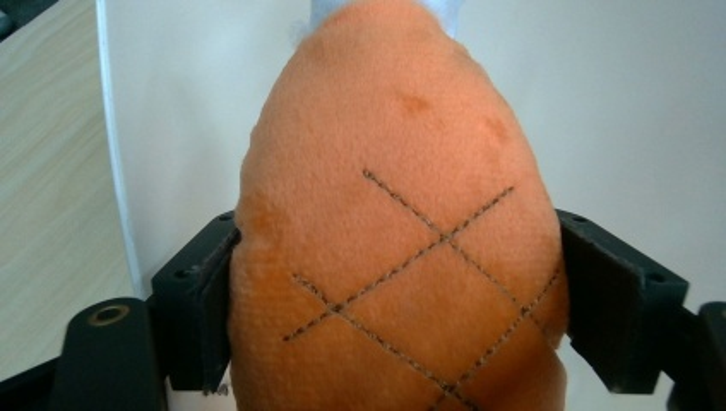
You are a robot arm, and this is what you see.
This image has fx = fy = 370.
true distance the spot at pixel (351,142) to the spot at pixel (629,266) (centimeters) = 5.6
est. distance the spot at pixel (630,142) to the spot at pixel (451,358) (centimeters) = 28.0
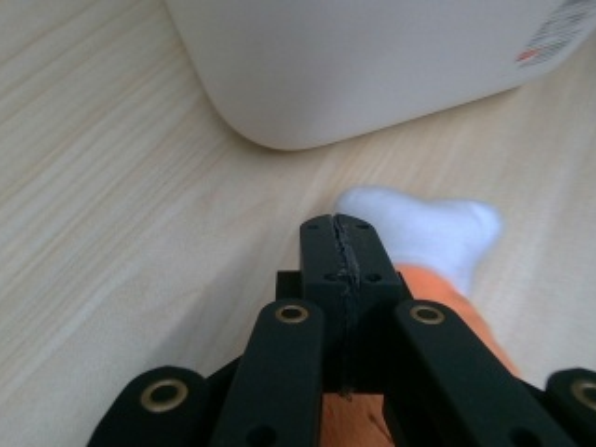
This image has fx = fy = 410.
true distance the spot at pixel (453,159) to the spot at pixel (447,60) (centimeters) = 5.0
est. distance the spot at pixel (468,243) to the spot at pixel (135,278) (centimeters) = 11.2
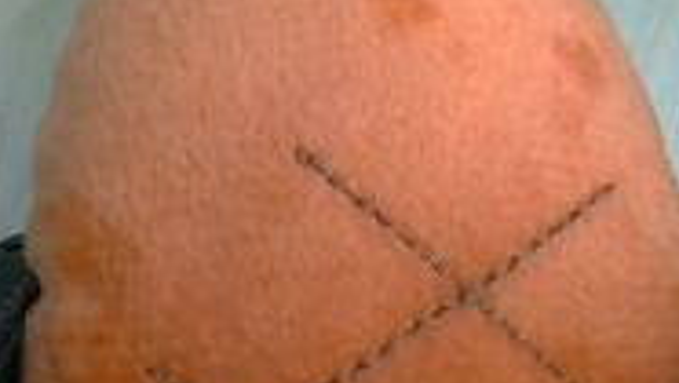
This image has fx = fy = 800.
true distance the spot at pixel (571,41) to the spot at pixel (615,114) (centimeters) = 0.8
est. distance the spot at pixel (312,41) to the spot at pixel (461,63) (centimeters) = 1.3
